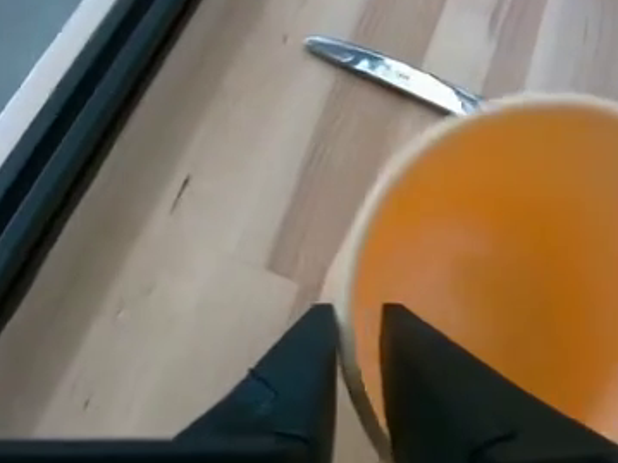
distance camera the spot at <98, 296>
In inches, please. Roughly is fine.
7

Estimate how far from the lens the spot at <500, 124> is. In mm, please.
120

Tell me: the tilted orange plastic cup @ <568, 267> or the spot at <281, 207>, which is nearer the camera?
tilted orange plastic cup @ <568, 267>

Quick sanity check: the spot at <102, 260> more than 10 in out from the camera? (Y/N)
N

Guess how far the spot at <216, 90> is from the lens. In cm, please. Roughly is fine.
22

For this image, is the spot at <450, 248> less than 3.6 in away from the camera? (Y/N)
N

